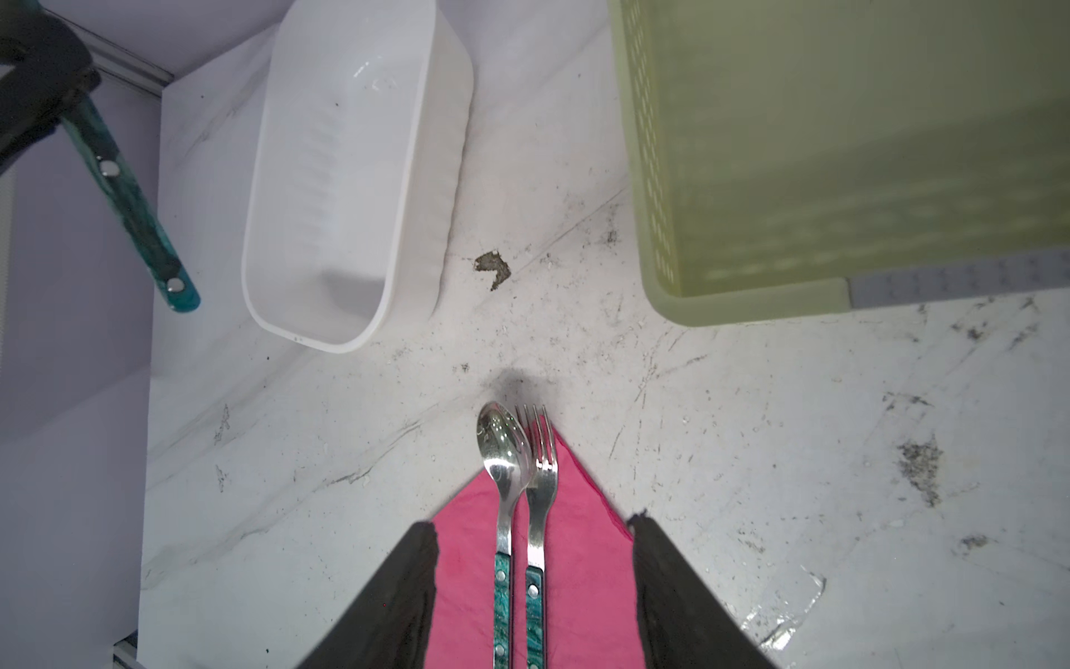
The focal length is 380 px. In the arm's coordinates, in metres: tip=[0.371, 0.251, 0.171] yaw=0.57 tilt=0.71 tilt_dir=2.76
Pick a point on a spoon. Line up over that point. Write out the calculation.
Spoon: at (499, 435)
Going straight down, the gripper lands at: (636, 433)
Gap right in the image ≈ -0.082 m
Gap up in the image ≈ -0.003 m
Image right, in the arm's axes = (cos(yaw), sin(yaw)) = (cos(0.57), sin(0.57)) = (0.842, 0.540)
Image up, in the arm's axes = (-sin(yaw), cos(yaw)) = (-0.540, 0.842)
Move = gap right × image right + gap up × image up = -0.082 × (0.842, 0.540) + (-0.003) × (-0.540, 0.842) = (-0.067, -0.047) m
Target = tip + move = (0.371, 0.251) + (-0.067, -0.047) = (0.304, 0.204) m
Distance to move = √((-0.067)² + (-0.047)²) = 0.082 m
Lined up before moving (within 0.02 m)? 0.082 ≥ 0.02, so no
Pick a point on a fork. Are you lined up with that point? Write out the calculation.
Fork: at (540, 430)
Going straight down, the gripper lands at: (636, 433)
Gap right in the image ≈ -0.061 m
Gap up in the image ≈ -0.002 m
Image right, in the arm's axes = (cos(yaw), sin(yaw)) = (cos(0.57), sin(0.57)) = (0.842, 0.540)
Image up, in the arm's axes = (-sin(yaw), cos(yaw)) = (-0.540, 0.842)
Move = gap right × image right + gap up × image up = -0.061 × (0.842, 0.540) + (-0.002) × (-0.540, 0.842) = (-0.050, -0.035) m
Target = tip + move = (0.371, 0.251) + (-0.050, -0.035) = (0.321, 0.216) m
Distance to move = √((-0.050)² + (-0.035)²) = 0.061 m
Lined up (within 0.02 m)? 0.061 ≥ 0.02, so no
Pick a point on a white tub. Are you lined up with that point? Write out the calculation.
White tub: at (369, 77)
Going straight down, the gripper lands at: (636, 433)
Gap right in the image ≈ -0.215 m
Gap up in the image ≈ 0.274 m
Image right, in the arm's axes = (cos(yaw), sin(yaw)) = (cos(0.57), sin(0.57)) = (0.842, 0.540)
Image up, in the arm's axes = (-sin(yaw), cos(yaw)) = (-0.540, 0.842)
Move = gap right × image right + gap up × image up = -0.215 × (0.842, 0.540) + 0.274 × (-0.540, 0.842) = (-0.329, 0.115) m
Target = tip + move = (0.371, 0.251) + (-0.329, 0.115) = (0.042, 0.366) m
Distance to move = √((-0.329)² + 0.115²) = 0.349 m
Lined up (within 0.02 m)? 0.349 ≥ 0.02, so no
